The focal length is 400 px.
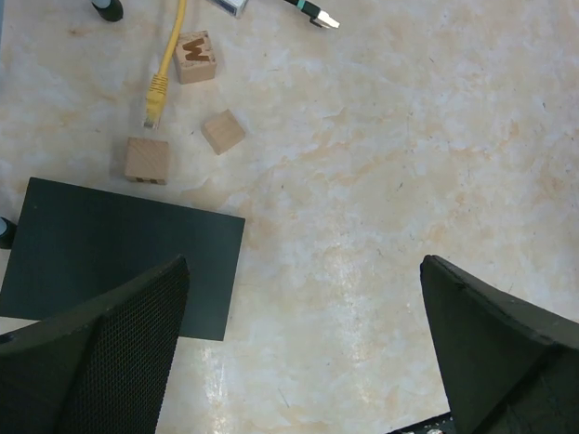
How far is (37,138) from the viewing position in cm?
31.9

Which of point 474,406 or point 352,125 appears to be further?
point 352,125

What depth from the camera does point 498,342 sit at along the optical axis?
8.9 cm

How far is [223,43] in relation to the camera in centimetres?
36.4

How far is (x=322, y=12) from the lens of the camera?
0.365m

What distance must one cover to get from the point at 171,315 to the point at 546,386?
105 mm

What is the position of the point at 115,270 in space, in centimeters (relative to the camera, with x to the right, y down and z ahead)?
(-12.9, 4.0, 30.3)

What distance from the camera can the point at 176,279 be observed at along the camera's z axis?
0.446ft

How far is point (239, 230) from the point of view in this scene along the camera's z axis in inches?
12.95

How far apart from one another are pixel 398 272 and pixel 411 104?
0.569ft

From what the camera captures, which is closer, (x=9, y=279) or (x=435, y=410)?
(x=9, y=279)

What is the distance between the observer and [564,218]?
0.452m

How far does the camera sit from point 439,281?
0.418 ft

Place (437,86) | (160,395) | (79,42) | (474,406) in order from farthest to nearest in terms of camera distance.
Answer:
1. (437,86)
2. (79,42)
3. (160,395)
4. (474,406)

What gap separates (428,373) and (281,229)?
20.6 centimetres

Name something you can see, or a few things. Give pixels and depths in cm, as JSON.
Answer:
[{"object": "black box", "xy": [124, 256], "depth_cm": 30.5}, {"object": "yellow plug", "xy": [155, 95], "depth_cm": 31.4}]

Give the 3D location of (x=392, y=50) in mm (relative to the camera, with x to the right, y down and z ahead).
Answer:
(107, -172, 409)

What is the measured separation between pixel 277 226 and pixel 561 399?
0.303 meters
